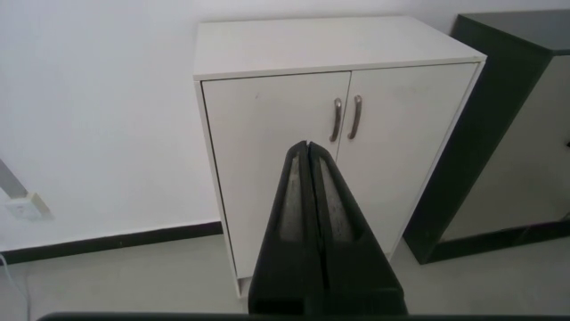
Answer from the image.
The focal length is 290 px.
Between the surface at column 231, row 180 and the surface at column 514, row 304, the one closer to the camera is the surface at column 231, row 180.
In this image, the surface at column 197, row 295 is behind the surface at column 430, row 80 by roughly 0.431 metres.
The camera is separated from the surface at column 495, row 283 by 1.040 metres.
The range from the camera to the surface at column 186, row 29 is 0.646 metres.
